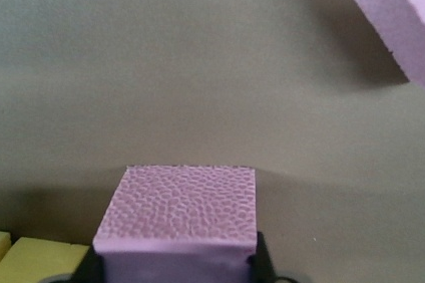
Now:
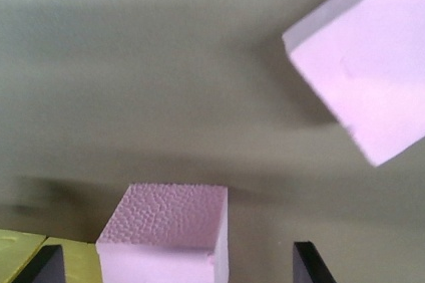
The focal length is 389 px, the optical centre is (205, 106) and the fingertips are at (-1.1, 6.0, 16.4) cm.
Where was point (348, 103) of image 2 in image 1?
out of view
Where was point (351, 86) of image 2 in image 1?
out of view
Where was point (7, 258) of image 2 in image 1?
out of view
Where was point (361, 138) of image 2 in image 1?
out of view
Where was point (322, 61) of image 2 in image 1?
out of view
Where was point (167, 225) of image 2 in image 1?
[187, 213]
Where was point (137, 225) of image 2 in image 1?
[147, 214]
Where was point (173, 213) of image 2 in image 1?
[192, 199]
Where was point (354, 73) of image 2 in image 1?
out of view
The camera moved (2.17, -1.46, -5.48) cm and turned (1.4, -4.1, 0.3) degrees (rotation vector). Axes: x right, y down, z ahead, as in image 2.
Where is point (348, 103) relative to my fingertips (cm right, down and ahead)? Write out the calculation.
Match in image 1: out of view, so can't triangulate
Depth: about 14.9 cm
Right of the camera = (x - centre x) * depth / focal length = (348 - 205) * 14.9 / 389 = 5.5 cm
Down from the camera = (y - centre y) * depth / focal length = (103 - 106) * 14.9 / 389 = -0.1 cm
Offset = (right, down, depth) - fingertips = (5.5, -0.1, 14.9) - (-1.1, 6.0, 16.4) = (6.6, -6.1, -1.5) cm
Between the fingers? no
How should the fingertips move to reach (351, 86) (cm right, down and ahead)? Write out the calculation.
Match in image 1: out of view, so can't triangulate
Depth: about 14.6 cm
Right of the camera = (x - centre x) * depth / focal length = (351 - 205) * 14.6 / 389 = 5.5 cm
Down from the camera = (y - centre y) * depth / focal length = (86 - 106) * 14.6 / 389 = -0.8 cm
Offset = (right, down, depth) - fingertips = (5.5, -0.8, 14.6) - (-1.1, 6.0, 16.4) = (6.6, -6.8, -1.8) cm
Between the fingers? no
